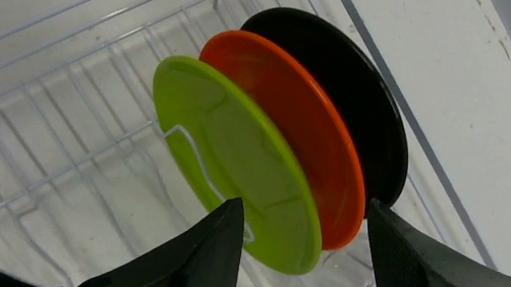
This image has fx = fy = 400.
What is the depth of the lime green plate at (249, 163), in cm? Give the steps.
True span ≈ 14.0 cm
Edges: (165, 59), (311, 268)
Apparent span = √((311 - 165)² + (268 - 59)²) = 255 px
Distance = focal length × true span / apparent span = 400 × 14.0 / 255 = 22.0 cm
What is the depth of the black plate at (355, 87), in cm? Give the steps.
True span ≈ 11.8 cm
Edges: (281, 8), (403, 182)
Apparent span = √((403 - 281)² + (182 - 8)²) = 213 px
Distance = focal length × true span / apparent span = 400 × 11.8 / 213 = 22.2 cm
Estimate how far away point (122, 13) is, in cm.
29.7
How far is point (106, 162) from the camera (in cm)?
28.8
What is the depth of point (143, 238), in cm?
29.4
